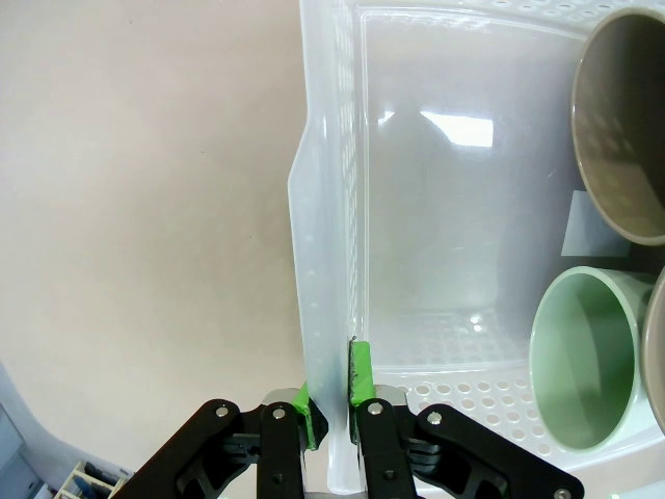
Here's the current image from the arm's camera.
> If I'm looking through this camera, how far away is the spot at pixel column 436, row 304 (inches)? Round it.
8 in
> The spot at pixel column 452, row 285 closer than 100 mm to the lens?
no
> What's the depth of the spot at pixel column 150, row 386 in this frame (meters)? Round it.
0.28 m
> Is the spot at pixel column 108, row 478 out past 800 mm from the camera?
no
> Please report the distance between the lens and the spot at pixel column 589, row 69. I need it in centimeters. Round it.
13 cm
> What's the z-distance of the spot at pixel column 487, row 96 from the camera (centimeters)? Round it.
16 cm
